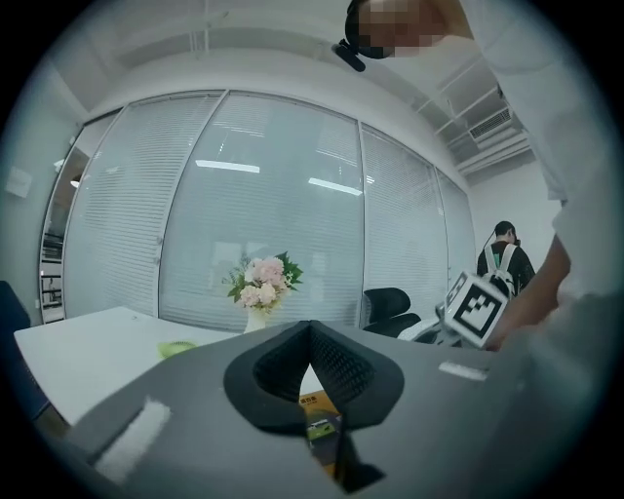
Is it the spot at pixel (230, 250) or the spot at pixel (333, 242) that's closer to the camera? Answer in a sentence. The spot at pixel (230, 250) is closer to the camera.
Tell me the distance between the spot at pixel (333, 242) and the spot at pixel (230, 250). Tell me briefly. Roughly 520mm in a straight line.
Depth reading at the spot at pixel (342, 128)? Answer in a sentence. The depth is 926mm.
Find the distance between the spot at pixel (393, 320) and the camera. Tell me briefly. 672mm, roughly.
